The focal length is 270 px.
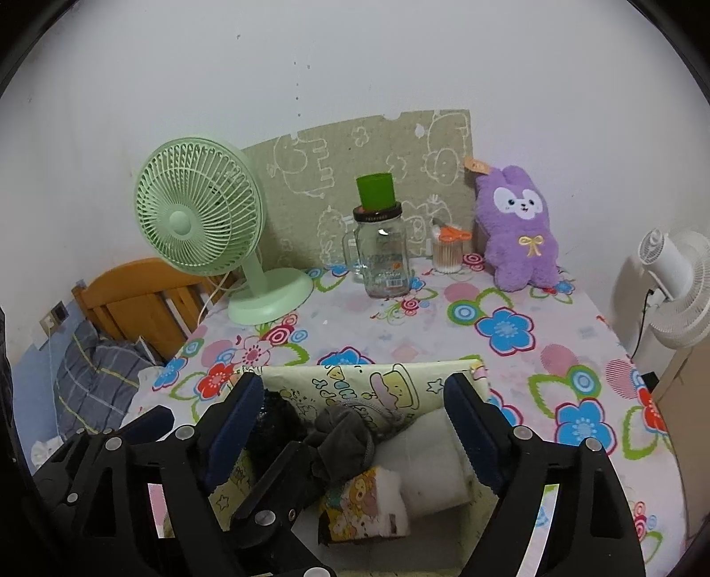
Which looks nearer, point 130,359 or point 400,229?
point 400,229

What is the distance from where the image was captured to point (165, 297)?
68.9cm

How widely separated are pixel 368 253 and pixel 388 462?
0.29 meters

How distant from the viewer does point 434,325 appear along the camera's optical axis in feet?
1.18

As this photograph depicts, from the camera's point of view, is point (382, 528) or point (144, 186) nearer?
point (382, 528)

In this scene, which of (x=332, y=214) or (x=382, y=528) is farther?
(x=332, y=214)

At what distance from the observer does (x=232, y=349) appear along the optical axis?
39.7 centimetres

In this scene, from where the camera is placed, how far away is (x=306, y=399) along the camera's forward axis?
0.693ft

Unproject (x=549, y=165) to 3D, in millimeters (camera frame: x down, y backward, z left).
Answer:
(-270, -378, -381)

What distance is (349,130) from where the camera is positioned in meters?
0.41

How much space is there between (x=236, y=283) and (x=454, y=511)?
0.60 meters

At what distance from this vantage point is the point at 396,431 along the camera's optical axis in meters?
0.21

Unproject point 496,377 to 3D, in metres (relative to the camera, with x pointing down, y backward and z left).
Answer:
(0.080, -0.263, -0.158)

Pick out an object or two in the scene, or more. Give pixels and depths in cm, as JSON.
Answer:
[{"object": "grey cloth", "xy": [342, 439], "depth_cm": 17.6}, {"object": "cream cartoon-print fabric basket", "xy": [355, 381], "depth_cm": 19.4}, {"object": "purple plush rabbit", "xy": [522, 231], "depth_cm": 35.0}, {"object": "cartoon-print pack", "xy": [364, 502], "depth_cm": 13.6}, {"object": "white foam block", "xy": [426, 462], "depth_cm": 15.3}]

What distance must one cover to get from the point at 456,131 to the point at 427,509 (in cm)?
52.1

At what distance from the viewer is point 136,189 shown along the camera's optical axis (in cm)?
27.8

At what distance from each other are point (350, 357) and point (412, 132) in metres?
0.39

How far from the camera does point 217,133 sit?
1.399 feet
